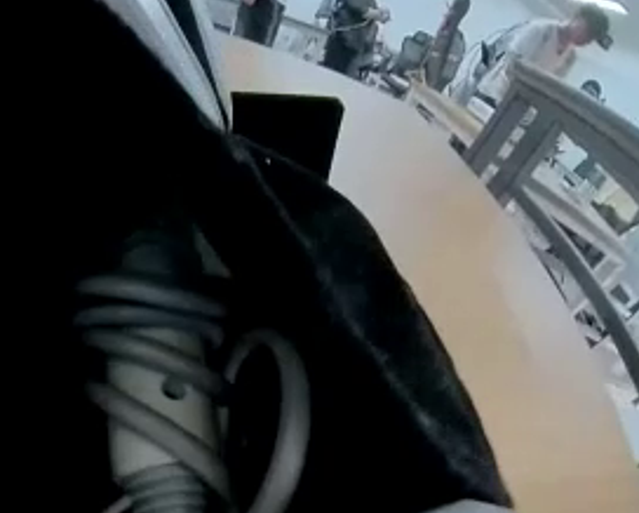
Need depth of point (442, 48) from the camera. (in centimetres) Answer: 379.4cm
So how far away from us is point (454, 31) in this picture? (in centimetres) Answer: 364.0cm
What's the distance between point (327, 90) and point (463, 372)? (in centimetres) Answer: 67.0cm
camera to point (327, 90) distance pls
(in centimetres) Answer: 77.0cm
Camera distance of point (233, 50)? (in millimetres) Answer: 751mm
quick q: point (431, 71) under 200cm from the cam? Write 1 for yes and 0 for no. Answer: 0
